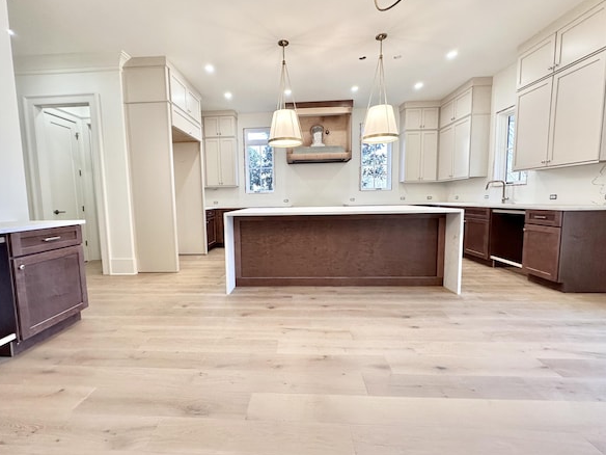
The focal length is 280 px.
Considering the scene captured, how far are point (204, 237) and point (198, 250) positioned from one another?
278mm

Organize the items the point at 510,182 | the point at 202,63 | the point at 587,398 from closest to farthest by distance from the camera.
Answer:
the point at 587,398 < the point at 202,63 < the point at 510,182

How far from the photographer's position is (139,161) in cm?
356

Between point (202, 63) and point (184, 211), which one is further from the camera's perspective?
point (184, 211)

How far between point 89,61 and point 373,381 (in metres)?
4.55

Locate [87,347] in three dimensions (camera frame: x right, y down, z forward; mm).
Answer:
(-1500, 832, 1850)

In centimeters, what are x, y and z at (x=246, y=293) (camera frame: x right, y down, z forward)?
(-62, 71, 294)

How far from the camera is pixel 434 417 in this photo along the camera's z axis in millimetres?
1289

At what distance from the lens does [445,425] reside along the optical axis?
1242mm

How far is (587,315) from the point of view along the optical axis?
7.89 ft

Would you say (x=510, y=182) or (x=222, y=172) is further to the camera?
(x=222, y=172)

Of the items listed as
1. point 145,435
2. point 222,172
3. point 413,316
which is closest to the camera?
point 145,435

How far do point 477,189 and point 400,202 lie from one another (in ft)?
4.72

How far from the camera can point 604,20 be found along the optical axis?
8.82 feet

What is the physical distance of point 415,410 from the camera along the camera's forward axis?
132 centimetres

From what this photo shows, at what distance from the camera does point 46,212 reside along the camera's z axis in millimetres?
3450

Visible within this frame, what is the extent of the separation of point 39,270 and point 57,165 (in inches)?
116

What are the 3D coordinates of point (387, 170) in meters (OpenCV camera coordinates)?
(1.81, -1.22, 6.04)

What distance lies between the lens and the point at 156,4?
2523mm

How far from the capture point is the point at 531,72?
3.49 m

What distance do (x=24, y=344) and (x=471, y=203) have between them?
5593mm

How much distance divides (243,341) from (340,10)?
3.12m

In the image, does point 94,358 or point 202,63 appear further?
point 202,63
